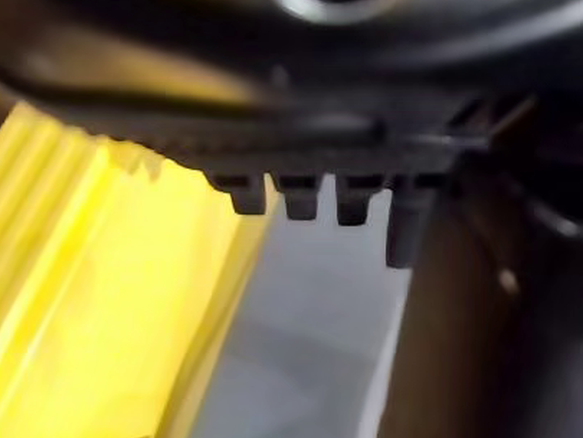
How far off is the surface at (150, 134) from whoever took this picture? Tell me briefly.
Answer: The surface at (150, 134) is at a depth of 5.8 centimeters.
Estimate how far from the lens the surface at (462, 188) is. Tell me briefly.
Answer: The distance between the lens and the surface at (462, 188) is 5.2 centimeters.
Is distance camera to the surface at (301, 153) smaller than 8 centimeters?
Answer: Yes
